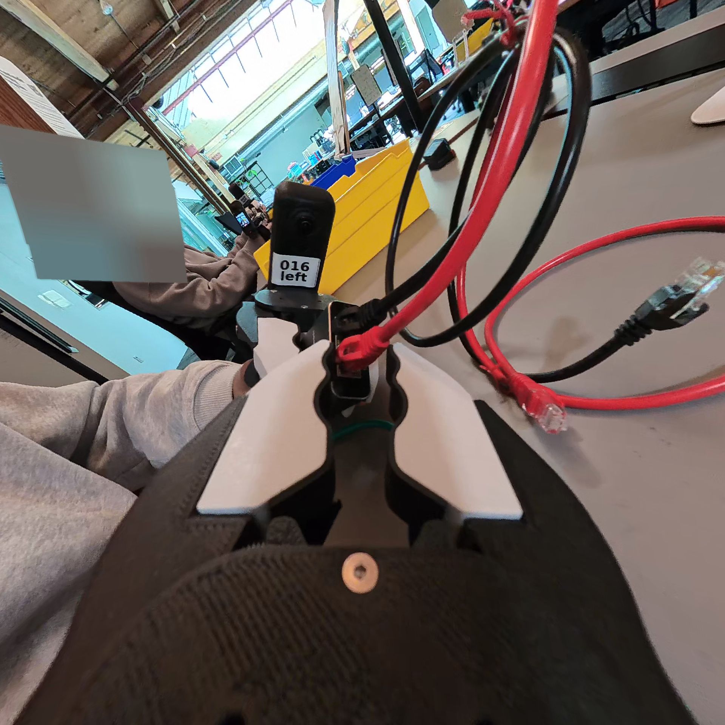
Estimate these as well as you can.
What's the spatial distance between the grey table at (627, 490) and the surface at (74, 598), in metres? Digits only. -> 0.377
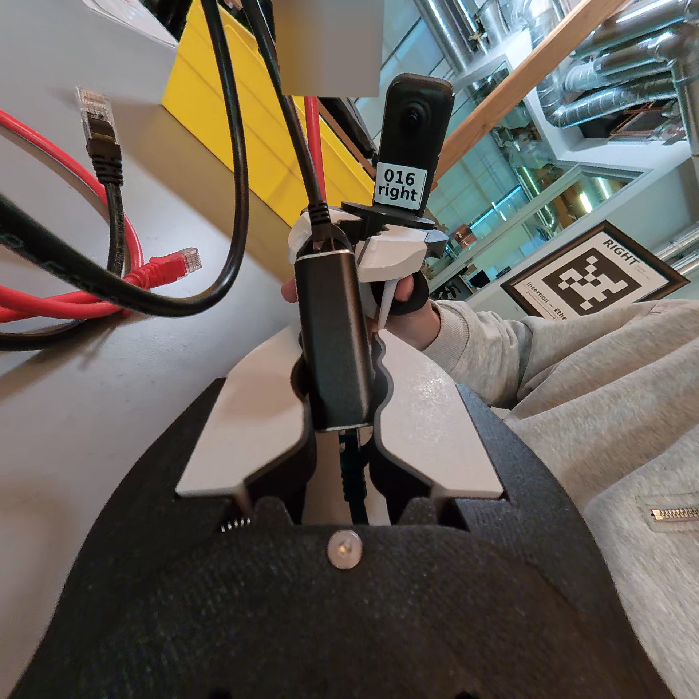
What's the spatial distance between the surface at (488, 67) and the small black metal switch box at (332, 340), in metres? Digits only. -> 5.153
